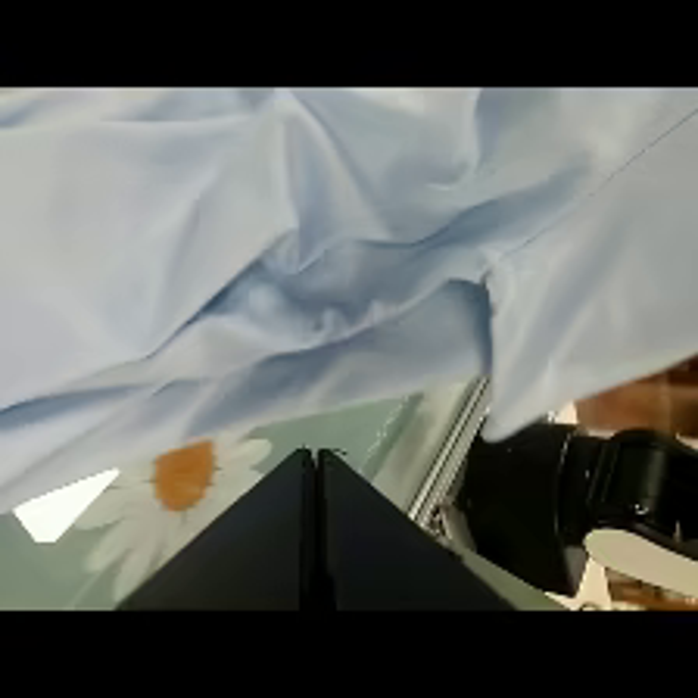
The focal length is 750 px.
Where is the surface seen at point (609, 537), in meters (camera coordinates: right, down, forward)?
(0.192, 0.119, 0.505)

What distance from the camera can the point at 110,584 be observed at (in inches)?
11.89

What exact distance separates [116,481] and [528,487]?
32.5 centimetres

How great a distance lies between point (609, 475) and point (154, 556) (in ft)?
1.09

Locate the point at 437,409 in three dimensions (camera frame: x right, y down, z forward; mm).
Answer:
(82, 35, 543)

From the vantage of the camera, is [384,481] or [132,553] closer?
[132,553]

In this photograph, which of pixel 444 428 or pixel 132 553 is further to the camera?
pixel 444 428

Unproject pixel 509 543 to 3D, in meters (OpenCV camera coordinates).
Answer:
(0.134, 0.133, 0.543)

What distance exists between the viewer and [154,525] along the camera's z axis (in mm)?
320

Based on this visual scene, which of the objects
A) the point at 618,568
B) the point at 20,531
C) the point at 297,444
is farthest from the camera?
the point at 618,568

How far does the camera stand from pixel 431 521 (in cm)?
53.2

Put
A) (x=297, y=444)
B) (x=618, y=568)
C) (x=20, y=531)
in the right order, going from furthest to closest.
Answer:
(x=618, y=568), (x=297, y=444), (x=20, y=531)

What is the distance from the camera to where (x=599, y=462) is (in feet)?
1.71

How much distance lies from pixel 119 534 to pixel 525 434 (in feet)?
1.11

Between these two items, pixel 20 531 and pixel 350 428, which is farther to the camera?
pixel 350 428

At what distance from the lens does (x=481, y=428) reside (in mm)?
566

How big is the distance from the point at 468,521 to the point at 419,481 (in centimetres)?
6.4

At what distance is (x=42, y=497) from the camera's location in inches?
10.68

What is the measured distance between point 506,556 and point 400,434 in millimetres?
135

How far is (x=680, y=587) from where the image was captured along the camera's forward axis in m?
0.49

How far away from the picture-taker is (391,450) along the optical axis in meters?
0.49

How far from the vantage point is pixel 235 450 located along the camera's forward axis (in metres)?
0.36

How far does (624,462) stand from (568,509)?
50 mm
